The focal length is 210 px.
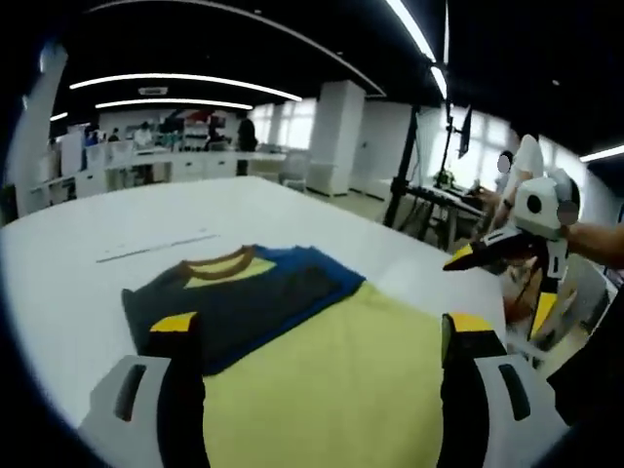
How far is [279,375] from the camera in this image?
158 millimetres

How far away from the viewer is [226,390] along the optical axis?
12.7 centimetres

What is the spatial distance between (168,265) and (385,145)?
498.5 cm

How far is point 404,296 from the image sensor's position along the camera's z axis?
0.313 m

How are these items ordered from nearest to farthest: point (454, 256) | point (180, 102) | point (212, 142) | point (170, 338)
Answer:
point (170, 338)
point (454, 256)
point (212, 142)
point (180, 102)

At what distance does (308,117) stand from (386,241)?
518.9cm

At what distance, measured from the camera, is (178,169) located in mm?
1728

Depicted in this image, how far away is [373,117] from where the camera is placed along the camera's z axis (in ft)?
14.765

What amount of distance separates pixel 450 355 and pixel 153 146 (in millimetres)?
6097

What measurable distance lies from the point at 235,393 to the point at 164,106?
6702mm

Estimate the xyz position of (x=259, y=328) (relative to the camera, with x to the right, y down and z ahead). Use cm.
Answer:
(-6.8, 11.1, 20.6)

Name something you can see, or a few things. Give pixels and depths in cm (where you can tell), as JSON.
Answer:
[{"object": "dark stand", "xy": [405, 166], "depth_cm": 73.2}, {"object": "brown collar", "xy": [216, 263], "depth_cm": 30.1}, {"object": "white table", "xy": [68, 292]}, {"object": "thin pale strip", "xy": [156, 248], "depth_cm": 29.9}]

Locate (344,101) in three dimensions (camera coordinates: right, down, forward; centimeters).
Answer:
(50.1, -264.2, 373.5)

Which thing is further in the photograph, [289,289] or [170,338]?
[289,289]

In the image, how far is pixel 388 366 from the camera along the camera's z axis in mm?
183

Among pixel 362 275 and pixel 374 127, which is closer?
pixel 362 275

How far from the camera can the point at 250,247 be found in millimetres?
363

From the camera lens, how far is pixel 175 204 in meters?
0.516
